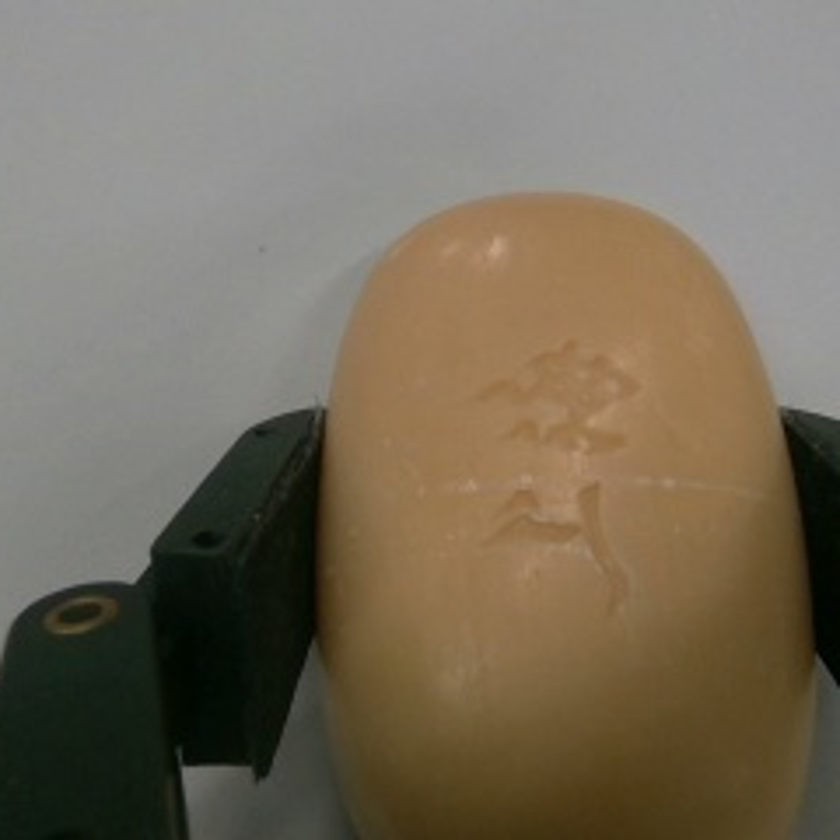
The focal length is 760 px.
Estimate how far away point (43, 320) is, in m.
0.12
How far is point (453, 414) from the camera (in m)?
0.08
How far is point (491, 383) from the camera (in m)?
0.08
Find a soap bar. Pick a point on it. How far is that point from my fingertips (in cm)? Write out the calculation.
Where the fingertips would meet: at (538, 463), depth: about 11.2 cm
Soap bar: at (568, 638), depth: about 7.0 cm
Forward = object depth - fingertip depth = 7.0 - 11.2 = -4.2 cm
Right of the fingertips: about -0.1 cm
Down from the fingertips: about 1.4 cm
Straight-line distance = sqrt(forward^2 + right^2 + down^2) = sqrt((-4.2)^2 + (-0.1)^2 + 1.4^2) = 4.4 cm
